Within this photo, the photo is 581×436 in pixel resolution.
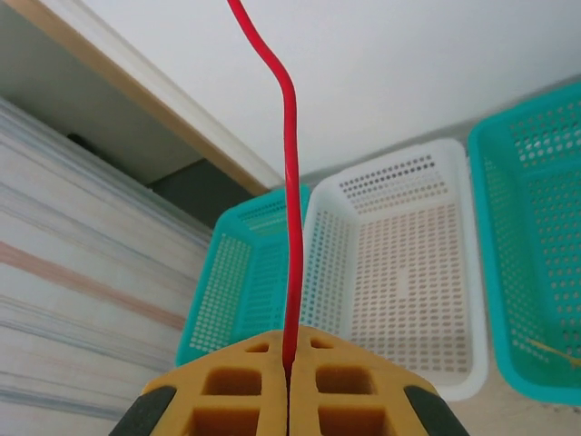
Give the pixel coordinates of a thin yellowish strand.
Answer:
(545,347)

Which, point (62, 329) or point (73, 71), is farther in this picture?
point (73, 71)

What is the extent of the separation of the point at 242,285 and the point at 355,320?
0.992ft

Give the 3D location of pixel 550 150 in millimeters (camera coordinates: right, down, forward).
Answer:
(360, -90, 486)

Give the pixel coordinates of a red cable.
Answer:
(290,182)

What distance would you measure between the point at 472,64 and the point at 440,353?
1.356 feet

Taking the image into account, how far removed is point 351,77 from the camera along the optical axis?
1.912 ft

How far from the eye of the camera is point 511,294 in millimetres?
381

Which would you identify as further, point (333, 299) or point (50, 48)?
point (50, 48)

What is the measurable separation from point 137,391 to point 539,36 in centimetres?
99.9

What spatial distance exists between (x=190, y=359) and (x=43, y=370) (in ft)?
0.99

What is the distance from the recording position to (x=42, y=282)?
2.372 feet

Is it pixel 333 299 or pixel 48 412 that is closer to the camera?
pixel 333 299

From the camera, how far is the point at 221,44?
580mm

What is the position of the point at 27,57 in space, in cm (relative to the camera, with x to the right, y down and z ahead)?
(-155.0, -93.9, 210.8)

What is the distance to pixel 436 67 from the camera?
53.7 cm

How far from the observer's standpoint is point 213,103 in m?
0.70

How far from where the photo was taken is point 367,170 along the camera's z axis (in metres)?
0.60

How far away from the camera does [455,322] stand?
0.47 m
